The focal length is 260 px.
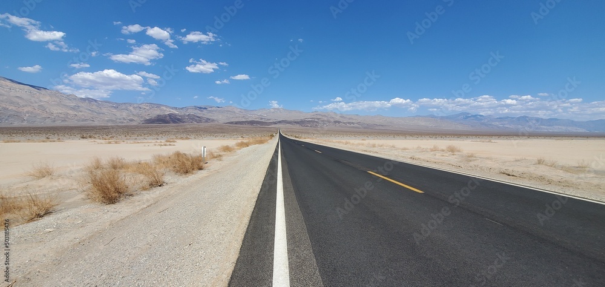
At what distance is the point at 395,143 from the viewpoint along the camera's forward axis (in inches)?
1735

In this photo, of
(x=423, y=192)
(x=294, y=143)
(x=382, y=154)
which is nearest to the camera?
(x=423, y=192)

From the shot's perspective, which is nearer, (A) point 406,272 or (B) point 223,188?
(A) point 406,272

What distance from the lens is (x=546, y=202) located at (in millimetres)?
6039

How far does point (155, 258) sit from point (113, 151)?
2667cm

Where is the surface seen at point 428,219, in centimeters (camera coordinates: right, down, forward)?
(237, 143, 485)

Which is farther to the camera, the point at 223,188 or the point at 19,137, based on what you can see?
the point at 19,137

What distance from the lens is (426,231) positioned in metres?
4.25

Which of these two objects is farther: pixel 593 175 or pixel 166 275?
pixel 593 175

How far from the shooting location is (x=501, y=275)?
2.90 meters

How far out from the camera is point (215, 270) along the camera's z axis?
3148 mm

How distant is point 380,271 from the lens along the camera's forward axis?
3.01 meters

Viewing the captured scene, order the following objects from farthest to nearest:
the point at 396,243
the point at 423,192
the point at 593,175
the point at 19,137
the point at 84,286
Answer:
1. the point at 19,137
2. the point at 593,175
3. the point at 423,192
4. the point at 396,243
5. the point at 84,286

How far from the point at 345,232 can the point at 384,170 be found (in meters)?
7.69

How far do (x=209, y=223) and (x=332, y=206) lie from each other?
2673mm

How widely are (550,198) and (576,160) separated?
17.7 m

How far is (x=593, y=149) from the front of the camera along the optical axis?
29.6m

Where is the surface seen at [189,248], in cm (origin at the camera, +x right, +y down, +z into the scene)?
(-167, 155, 380)

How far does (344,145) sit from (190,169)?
95.1 ft

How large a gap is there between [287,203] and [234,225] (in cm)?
175

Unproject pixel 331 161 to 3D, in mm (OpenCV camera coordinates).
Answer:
(1727, 1073, 15453)

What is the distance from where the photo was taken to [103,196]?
6.90 metres

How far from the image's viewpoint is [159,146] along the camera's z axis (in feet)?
103
